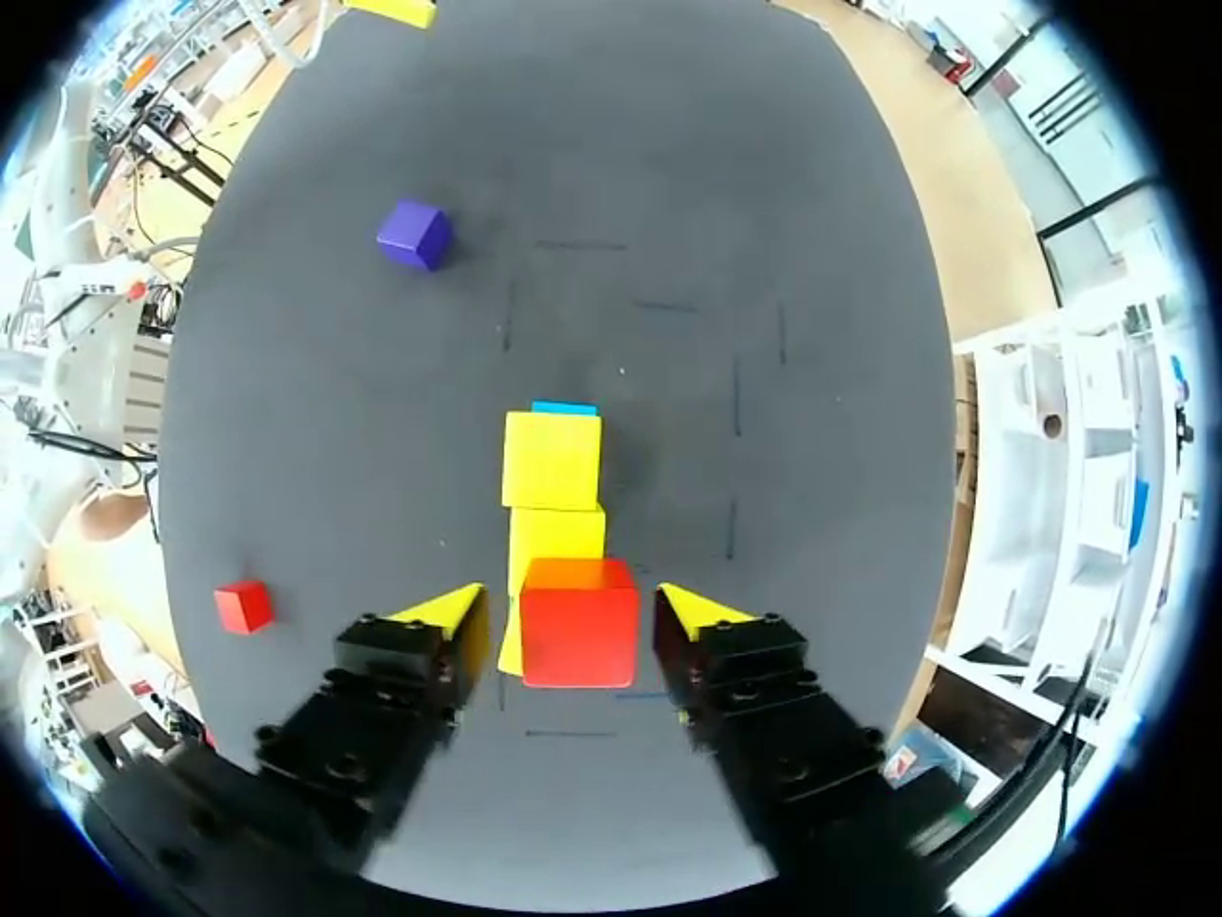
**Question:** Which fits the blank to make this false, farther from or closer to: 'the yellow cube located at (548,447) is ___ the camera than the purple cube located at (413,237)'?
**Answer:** Farther from

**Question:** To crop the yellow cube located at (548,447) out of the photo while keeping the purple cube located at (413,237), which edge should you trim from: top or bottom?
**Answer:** Bottom

